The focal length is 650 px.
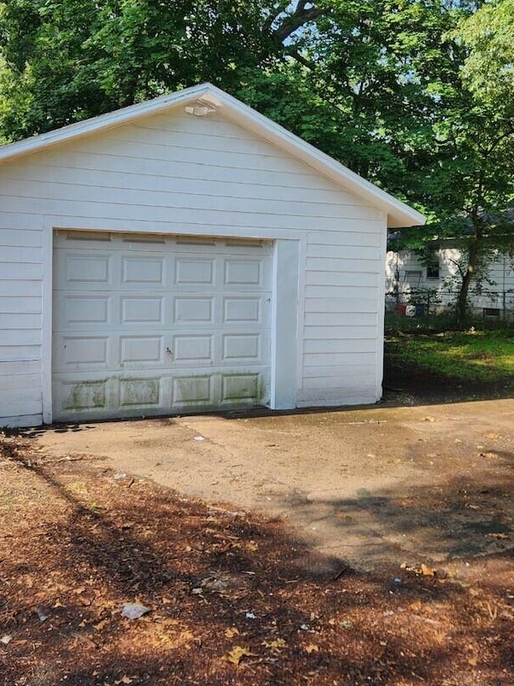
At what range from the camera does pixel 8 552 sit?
4.06 m

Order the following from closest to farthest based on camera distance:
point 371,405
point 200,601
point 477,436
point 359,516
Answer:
point 200,601, point 359,516, point 477,436, point 371,405

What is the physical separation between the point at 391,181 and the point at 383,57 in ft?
9.13

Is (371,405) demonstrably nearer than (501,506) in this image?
No

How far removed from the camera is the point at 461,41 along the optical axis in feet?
42.4

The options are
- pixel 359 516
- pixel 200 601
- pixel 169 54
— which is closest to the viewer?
pixel 200 601

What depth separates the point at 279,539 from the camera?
440 cm

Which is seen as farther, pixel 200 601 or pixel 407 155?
pixel 407 155

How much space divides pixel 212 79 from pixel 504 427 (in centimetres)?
932

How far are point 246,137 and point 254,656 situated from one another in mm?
6290

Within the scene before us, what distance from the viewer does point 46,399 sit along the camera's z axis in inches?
289

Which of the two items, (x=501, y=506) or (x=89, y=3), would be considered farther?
(x=89, y=3)

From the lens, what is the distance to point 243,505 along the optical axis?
5.04 meters

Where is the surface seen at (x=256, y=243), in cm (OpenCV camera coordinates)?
(-1, -130, 840)

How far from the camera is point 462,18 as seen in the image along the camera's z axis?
44.7 feet

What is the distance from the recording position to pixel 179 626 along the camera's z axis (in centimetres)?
330

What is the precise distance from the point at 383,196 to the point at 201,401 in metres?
3.61

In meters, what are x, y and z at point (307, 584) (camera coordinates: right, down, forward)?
(0.28, 1.32, 3.77)

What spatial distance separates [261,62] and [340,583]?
524 inches

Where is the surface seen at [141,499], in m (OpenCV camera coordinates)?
(-0.88, 1.17, 5.08)

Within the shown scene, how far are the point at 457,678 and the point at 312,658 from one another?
614 millimetres

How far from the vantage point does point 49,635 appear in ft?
10.5

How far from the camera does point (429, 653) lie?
3.13 meters
